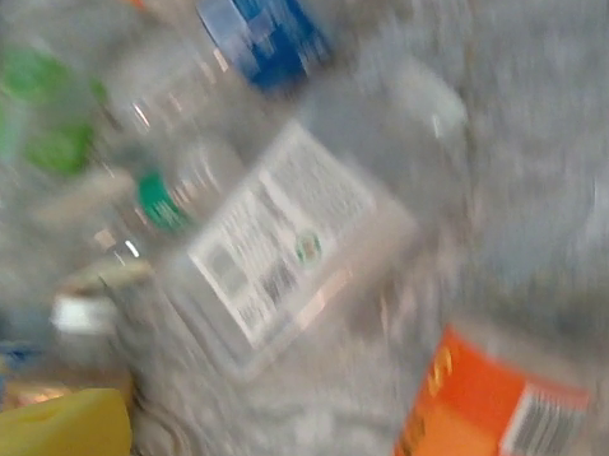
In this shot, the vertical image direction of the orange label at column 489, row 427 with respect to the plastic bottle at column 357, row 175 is down.
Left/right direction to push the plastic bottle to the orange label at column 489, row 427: right.
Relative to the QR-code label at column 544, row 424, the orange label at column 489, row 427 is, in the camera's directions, 0.7 in to the left, 0.0 in down and 0.0 in forward.
